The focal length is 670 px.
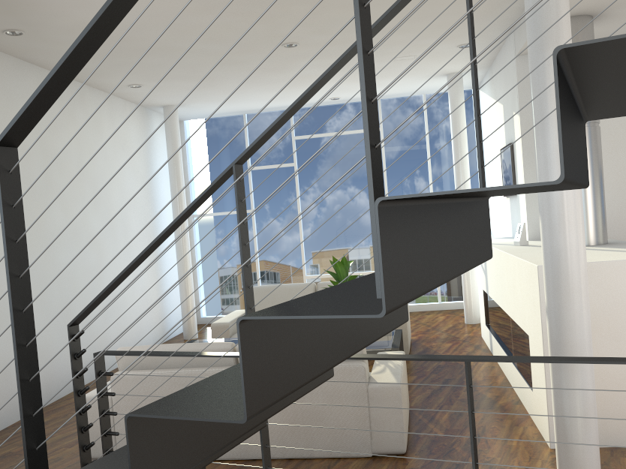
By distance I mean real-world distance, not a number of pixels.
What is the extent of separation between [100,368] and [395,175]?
17.9 feet

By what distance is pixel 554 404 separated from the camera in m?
2.41

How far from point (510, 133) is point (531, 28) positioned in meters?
3.13

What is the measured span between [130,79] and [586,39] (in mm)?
3471

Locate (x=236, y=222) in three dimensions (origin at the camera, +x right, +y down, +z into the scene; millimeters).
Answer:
(-903, -140, 7787)

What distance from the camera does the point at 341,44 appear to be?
4948 millimetres

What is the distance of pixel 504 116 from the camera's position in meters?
5.61

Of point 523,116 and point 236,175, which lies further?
point 523,116

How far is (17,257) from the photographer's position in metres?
1.27

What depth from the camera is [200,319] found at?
308 inches

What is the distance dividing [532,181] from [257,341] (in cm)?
422

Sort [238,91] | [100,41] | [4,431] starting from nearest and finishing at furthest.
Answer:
1. [100,41]
2. [4,431]
3. [238,91]

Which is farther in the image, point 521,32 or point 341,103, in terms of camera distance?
point 341,103

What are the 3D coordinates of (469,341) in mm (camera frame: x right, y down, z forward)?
(1312, 900, 5594)

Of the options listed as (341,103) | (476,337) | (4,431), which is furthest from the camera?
(341,103)

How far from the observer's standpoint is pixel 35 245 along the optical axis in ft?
15.0

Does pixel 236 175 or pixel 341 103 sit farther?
pixel 341 103

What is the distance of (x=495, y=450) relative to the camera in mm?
3086

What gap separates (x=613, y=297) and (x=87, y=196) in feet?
13.2

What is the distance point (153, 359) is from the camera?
333 cm

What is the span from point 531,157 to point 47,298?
3632 mm

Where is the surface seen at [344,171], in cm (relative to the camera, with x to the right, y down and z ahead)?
(36, -72, 759)

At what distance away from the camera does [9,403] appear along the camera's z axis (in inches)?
163
